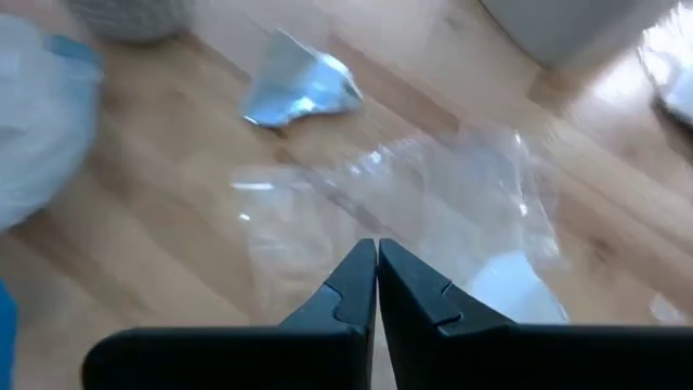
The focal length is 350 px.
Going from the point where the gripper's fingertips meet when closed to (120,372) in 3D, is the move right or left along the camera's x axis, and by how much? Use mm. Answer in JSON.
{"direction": "left", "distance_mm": 33}

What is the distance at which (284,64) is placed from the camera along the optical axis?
0.27 metres

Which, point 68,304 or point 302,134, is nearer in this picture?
point 68,304

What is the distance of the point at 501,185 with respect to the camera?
10.44 inches

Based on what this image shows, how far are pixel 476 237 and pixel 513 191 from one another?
5.1 centimetres

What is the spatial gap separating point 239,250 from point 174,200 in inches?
2.12

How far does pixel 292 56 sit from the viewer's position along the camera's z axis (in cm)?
27.7

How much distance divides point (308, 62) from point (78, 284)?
21.4 centimetres

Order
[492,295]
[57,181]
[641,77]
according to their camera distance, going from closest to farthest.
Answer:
1. [57,181]
2. [492,295]
3. [641,77]

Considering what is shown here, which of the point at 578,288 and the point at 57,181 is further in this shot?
the point at 578,288

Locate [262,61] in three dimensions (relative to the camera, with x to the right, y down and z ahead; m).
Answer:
(-0.065, -0.104, 0.272)

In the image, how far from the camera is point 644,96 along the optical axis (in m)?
0.32

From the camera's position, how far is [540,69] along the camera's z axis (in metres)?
0.31

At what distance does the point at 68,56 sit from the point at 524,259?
32.9cm

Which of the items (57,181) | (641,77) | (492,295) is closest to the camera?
(57,181)

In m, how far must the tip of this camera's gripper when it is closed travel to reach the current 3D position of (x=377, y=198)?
0.14

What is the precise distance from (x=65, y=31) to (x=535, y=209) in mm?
368

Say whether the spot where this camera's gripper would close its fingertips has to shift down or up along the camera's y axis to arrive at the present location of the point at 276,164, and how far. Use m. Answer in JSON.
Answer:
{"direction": "up", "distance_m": 0.040}

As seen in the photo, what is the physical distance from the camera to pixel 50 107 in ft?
0.62

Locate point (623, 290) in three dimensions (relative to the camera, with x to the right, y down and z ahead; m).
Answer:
(0.199, 0.069, 0.250)

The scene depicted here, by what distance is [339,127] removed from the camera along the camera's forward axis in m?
0.26

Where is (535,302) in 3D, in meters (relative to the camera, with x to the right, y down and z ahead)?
(0.127, 0.072, 0.235)

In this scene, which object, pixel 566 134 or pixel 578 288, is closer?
pixel 578 288

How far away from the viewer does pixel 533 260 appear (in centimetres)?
24.8

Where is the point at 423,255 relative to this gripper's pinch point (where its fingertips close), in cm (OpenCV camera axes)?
(4.2, 2.2, 12.9)

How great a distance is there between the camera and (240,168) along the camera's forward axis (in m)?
0.24

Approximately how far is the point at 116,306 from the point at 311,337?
216 mm
